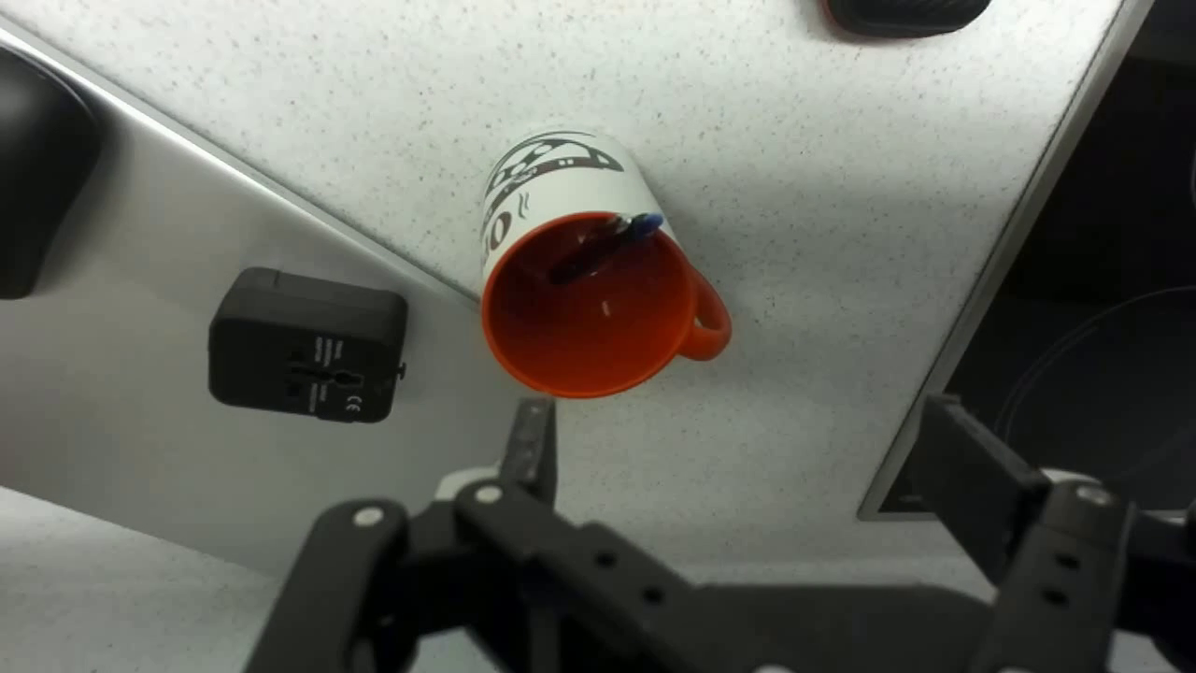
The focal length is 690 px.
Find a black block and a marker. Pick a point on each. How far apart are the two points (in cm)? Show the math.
Black block: pixel (307, 347), depth ≈ 28.8 cm
Marker: pixel (593, 256), depth ≈ 26.5 cm
Gap across the image ≈ 12.5 cm
Depth gap = 28.8 - 26.5 = 2.3 cm
Total distance = √(gap across the image² + depth gap²) = √(12.5² + 2.3²) = 12.7 cm
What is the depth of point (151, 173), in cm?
27.9
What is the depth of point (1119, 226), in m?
0.387
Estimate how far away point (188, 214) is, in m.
0.291
